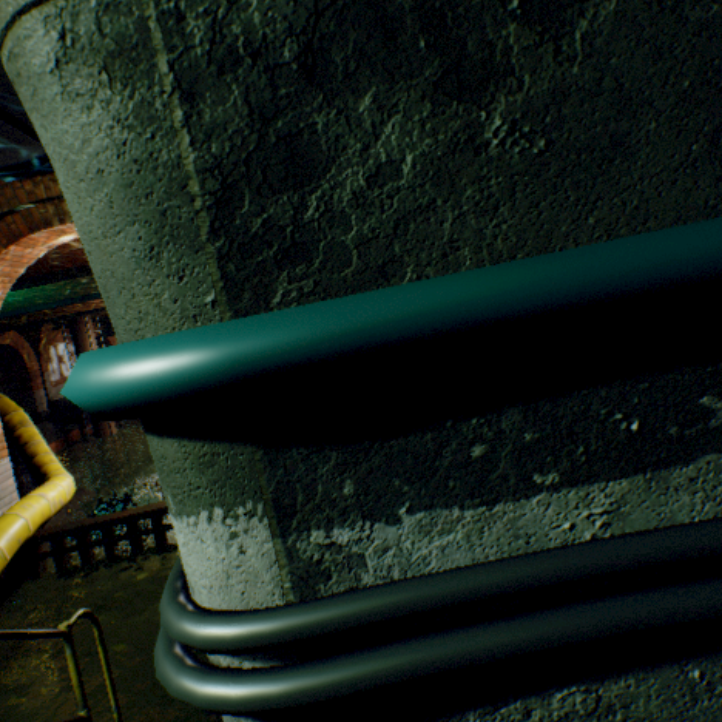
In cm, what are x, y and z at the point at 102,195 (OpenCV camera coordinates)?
(-44, -29, 81)

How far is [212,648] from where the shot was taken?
0.91m

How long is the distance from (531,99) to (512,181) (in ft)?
0.44

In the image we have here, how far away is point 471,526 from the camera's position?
931 millimetres

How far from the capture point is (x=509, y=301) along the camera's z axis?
0.73 meters

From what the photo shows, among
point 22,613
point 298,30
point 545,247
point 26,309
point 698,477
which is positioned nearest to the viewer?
point 298,30

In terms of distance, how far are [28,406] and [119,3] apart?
28.8 metres

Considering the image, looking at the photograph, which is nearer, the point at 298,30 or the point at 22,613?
the point at 298,30

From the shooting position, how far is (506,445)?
0.91 m

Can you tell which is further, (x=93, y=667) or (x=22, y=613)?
(x=22, y=613)

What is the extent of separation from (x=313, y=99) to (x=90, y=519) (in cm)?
673

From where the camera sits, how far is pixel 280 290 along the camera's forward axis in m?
0.84

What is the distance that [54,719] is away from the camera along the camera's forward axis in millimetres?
4009

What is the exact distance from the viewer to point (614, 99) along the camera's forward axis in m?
0.80

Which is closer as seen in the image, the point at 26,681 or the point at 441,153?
the point at 441,153

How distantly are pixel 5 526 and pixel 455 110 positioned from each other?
21.9ft

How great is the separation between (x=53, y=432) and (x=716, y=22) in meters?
25.0

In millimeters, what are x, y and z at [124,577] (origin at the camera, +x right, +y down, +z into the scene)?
(-2867, 2581, 6137)

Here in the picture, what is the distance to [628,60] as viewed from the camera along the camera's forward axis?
30.9 inches

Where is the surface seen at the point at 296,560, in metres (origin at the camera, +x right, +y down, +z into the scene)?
(-0.12, 0.36, 0.93)

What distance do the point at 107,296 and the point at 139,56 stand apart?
42cm

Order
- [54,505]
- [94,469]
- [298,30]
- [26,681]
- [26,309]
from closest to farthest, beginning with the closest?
[298,30], [26,681], [54,505], [26,309], [94,469]

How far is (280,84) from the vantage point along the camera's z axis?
766mm
